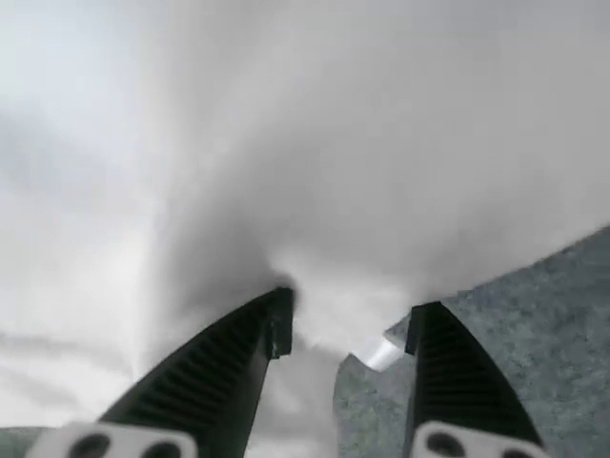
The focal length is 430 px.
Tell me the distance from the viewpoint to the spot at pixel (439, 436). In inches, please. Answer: About 3.0 inches.
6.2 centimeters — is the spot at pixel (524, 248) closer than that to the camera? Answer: nope
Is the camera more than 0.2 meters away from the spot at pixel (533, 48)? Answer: nope
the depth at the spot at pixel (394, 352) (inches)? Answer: Its depth is about 5.6 inches.
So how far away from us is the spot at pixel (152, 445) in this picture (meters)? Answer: Roughly 0.074 meters.
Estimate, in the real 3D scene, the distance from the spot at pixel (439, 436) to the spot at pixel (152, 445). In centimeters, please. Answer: About 5.0 centimeters apart.
